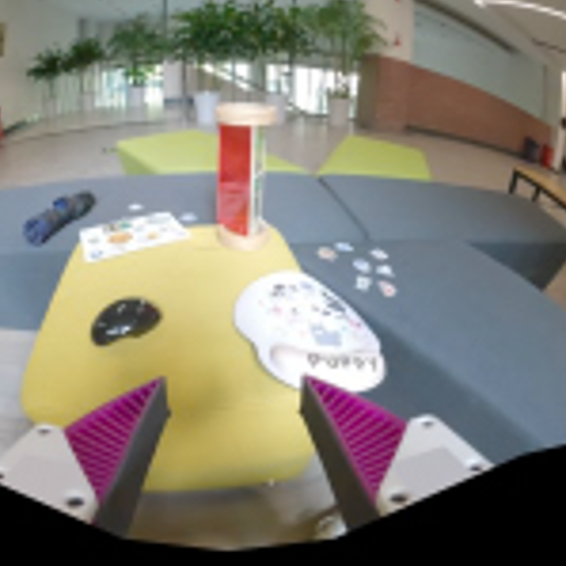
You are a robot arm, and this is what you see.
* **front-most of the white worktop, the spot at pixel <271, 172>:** Not in this picture
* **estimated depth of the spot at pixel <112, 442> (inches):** 3.7
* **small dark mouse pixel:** <131, 320>
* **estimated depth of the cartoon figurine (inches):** Can't see any cartoon figurine
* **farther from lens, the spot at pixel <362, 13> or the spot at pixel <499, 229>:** spot at pixel <362, 13>
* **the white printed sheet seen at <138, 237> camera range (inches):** 23.8
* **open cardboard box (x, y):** Not in view
